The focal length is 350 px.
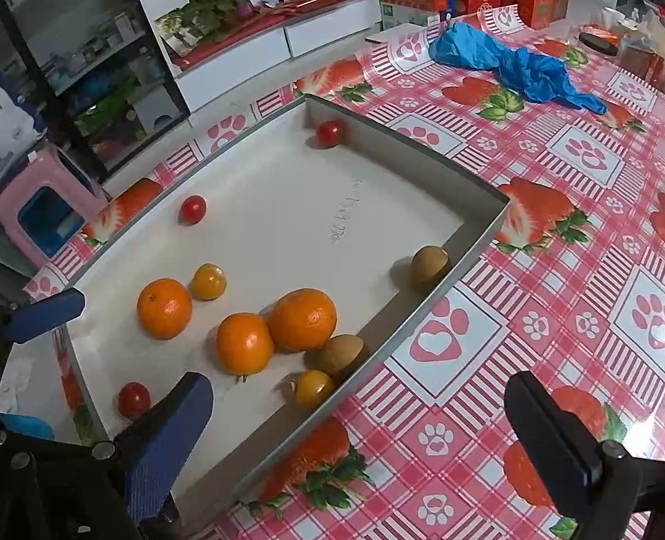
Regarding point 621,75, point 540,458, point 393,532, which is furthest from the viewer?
point 621,75

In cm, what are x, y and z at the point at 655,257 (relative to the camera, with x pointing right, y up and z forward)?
(26.4, 1.2, 19.4)

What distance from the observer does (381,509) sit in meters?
0.155

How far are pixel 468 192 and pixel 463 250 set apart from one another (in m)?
0.042

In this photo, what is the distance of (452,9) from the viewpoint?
140.6cm

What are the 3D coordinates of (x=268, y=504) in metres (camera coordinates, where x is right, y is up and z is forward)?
(-0.039, -0.133, 0.164)

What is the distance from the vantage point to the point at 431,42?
1.223ft

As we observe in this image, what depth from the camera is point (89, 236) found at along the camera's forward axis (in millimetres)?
265

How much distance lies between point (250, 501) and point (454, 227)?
0.737 ft

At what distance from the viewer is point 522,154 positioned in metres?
0.270

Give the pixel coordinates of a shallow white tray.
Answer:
(479, 235)

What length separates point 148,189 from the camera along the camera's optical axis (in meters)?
0.281

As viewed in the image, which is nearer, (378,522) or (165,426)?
(165,426)

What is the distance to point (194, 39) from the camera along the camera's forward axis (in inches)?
48.79

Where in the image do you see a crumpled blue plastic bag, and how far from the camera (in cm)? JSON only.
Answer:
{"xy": [512, 59], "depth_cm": 33.8}

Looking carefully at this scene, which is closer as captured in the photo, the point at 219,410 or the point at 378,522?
the point at 378,522

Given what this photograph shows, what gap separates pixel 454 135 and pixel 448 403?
23.8 cm

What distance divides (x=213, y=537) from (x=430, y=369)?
170 mm

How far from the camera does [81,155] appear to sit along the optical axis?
3.654ft
